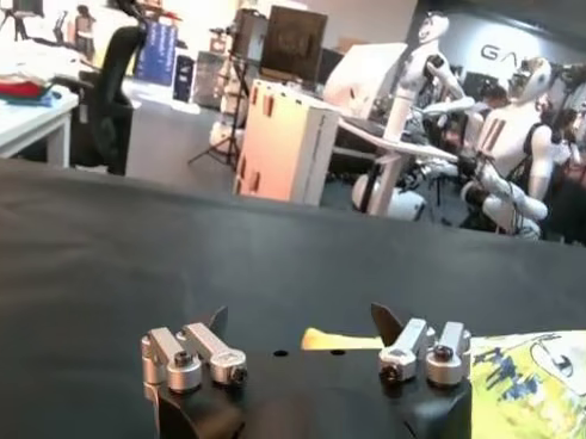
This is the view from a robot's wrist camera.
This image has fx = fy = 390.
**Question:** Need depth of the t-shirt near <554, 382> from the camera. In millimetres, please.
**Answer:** Roughly 269 millimetres.

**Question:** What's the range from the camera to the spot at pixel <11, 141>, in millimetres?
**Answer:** Roughly 653 millimetres.

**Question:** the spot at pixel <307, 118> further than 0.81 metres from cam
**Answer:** Yep.

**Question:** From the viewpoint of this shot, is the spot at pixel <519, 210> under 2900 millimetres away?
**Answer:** Yep.

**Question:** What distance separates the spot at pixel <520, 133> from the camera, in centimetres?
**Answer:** Roughly 194.0 centimetres.

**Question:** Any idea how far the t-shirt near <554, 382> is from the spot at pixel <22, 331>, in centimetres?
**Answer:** Roughly 36.6 centimetres.

